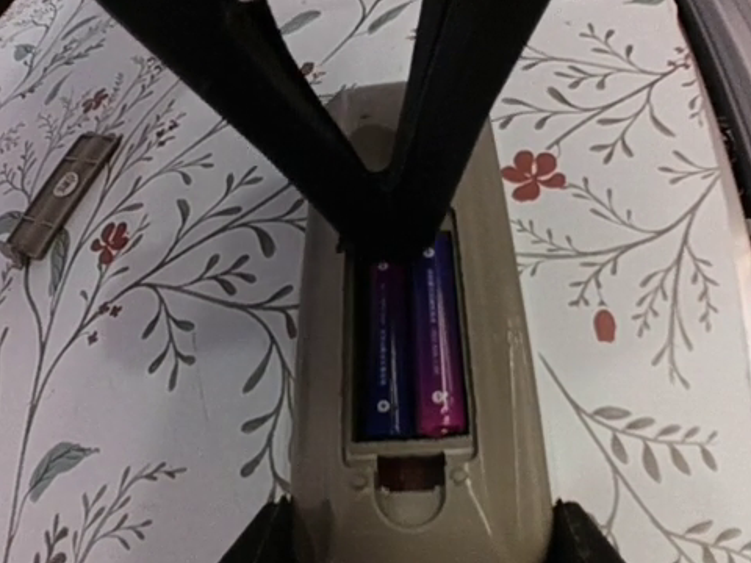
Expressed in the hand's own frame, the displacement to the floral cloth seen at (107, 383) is 8.4 cm left, 0.3 cm up and 3.5 cm forward.
